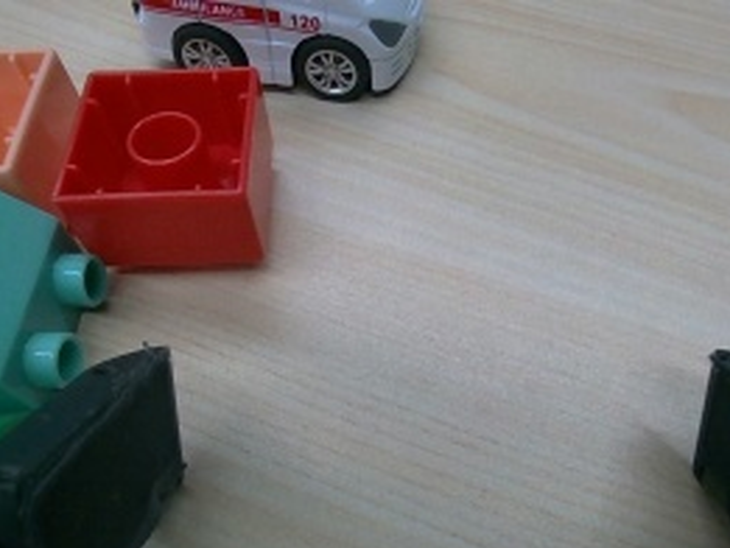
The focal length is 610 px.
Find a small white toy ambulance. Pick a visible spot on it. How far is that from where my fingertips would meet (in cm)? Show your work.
Where the fingertips would meet: at (433, 370), depth ~ 11.2 cm
Small white toy ambulance: at (331, 46), depth ~ 13.0 cm
Forward = object depth - fingertip depth = 13.0 - 11.2 = 1.8 cm
Right of the fingertips ~ -2.0 cm
Down from the fingertips ~ -6.8 cm
Distance = sqrt(forward**2 + right**2 + down**2) = sqrt(1.8**2 + (-2.0)**2 + (-6.8)**2) = 7.3 cm
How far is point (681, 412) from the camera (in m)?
0.105
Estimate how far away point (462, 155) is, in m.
0.134
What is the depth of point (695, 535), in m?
0.095
